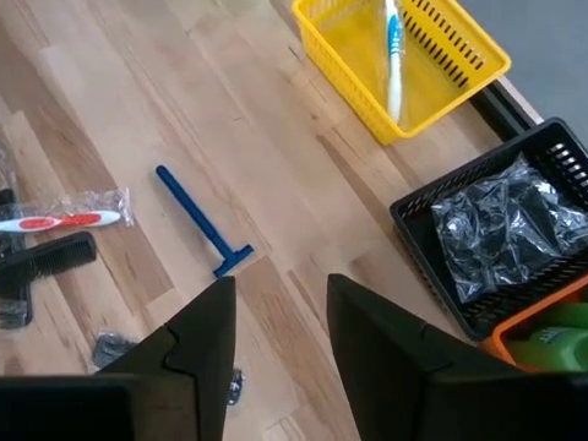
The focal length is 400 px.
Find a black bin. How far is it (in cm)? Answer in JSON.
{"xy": [517, 233], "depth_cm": 29.8}
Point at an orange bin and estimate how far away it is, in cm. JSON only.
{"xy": [584, 325], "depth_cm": 26.0}
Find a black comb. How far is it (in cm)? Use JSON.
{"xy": [21, 267], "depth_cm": 34.5}
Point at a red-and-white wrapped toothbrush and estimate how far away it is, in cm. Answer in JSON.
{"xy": [33, 223], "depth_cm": 35.2}
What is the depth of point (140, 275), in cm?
34.5
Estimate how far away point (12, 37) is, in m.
0.402
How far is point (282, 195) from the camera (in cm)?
35.5
